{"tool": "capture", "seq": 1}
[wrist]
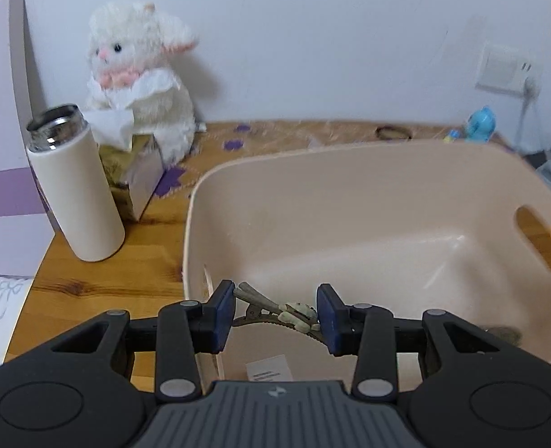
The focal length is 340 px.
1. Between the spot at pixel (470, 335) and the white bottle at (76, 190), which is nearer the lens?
spot at pixel (470, 335)
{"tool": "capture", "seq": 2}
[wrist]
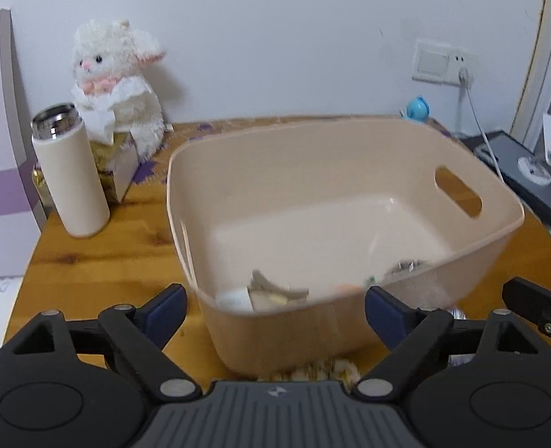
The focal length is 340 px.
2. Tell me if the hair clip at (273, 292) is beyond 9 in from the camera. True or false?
true
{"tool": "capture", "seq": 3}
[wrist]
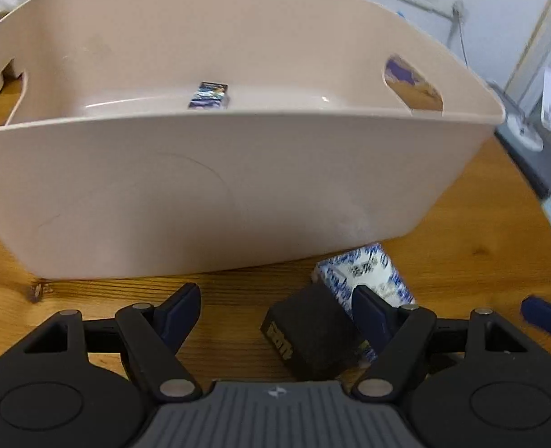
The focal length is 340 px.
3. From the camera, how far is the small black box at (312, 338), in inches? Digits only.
5.9
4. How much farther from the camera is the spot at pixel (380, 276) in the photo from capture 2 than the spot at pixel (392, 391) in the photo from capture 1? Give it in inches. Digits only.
11.1
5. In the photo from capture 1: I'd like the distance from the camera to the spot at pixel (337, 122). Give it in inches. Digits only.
21.6
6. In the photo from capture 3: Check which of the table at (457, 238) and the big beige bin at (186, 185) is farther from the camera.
table
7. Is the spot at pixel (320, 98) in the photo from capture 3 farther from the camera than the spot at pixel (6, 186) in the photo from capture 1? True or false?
false
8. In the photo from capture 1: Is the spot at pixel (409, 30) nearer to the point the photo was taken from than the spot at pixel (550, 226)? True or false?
false
